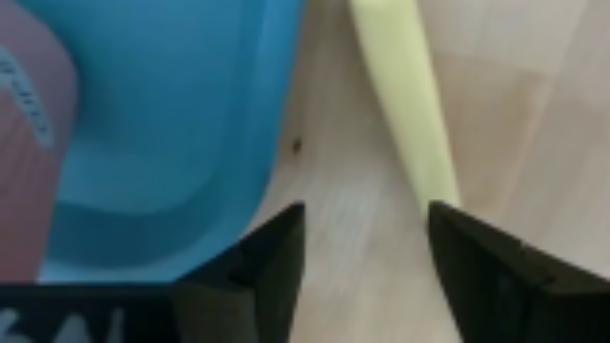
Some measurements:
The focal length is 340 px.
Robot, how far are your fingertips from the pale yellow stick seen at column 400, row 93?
41 mm.
